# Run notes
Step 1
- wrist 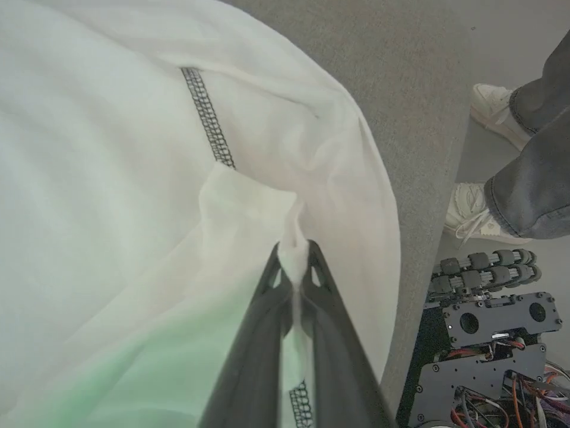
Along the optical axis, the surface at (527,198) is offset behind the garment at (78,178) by 38cm.
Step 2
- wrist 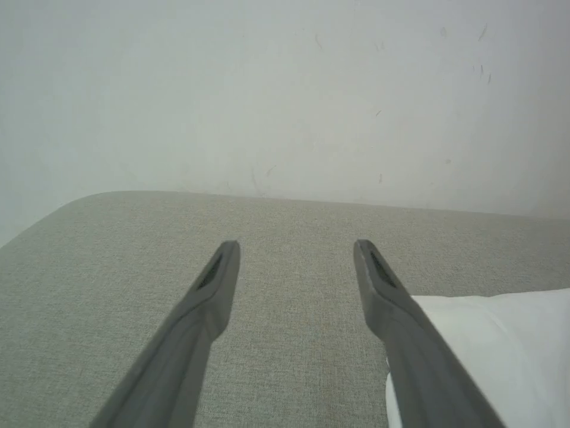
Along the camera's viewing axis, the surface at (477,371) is 21cm out.
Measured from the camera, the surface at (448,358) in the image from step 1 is 38cm away.
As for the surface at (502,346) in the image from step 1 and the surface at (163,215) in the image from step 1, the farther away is the surface at (502,346) in the image from step 1.
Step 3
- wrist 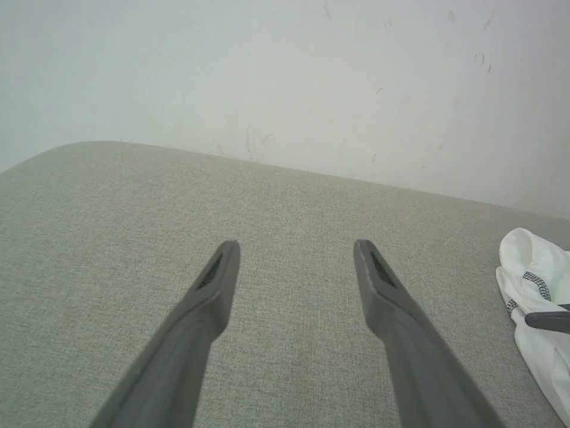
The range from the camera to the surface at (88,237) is 28cm.
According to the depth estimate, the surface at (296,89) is 55cm from the camera.
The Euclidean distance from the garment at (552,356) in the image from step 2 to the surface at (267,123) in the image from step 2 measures 52cm.
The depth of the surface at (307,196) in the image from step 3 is 39cm.
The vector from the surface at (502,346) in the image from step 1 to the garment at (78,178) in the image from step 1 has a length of 53cm.
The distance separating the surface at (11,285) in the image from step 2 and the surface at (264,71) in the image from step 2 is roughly 45cm.
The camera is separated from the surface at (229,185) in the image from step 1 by 17cm.
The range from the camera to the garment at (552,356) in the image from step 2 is 22cm.
